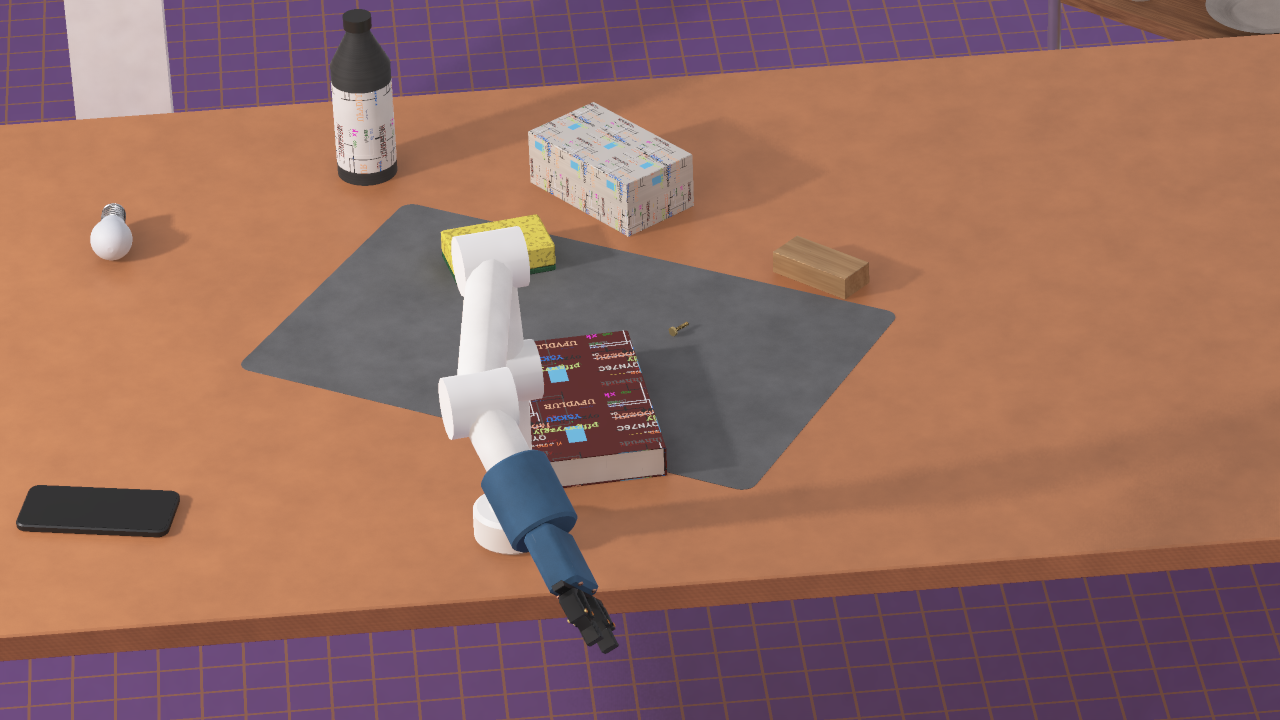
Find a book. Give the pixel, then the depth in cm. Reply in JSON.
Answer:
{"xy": [596, 412], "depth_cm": 497.4}

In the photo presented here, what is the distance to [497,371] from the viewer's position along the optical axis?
4.604 m

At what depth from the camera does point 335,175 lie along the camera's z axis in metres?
5.448

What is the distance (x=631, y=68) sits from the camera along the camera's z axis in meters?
7.287

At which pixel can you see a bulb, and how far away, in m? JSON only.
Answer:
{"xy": [111, 233], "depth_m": 5.286}

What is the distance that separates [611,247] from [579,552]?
31.15 inches

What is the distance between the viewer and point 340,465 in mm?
4969

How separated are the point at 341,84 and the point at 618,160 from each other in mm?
304

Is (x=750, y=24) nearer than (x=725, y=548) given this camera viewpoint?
No

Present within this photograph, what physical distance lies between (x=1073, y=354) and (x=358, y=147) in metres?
0.819

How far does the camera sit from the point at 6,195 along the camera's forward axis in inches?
213.98

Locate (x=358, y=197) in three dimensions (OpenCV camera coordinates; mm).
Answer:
(-297, -171, 5407)

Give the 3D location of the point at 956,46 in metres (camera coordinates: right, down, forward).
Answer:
(0.451, -0.447, 7.311)

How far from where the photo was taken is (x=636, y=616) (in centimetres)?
613.3

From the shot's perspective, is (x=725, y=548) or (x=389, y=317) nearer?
(x=725, y=548)

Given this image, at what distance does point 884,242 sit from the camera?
208.39 inches

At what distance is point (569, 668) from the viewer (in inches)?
238.06

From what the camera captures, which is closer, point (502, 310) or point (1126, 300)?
point (502, 310)

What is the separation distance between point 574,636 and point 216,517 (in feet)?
4.132
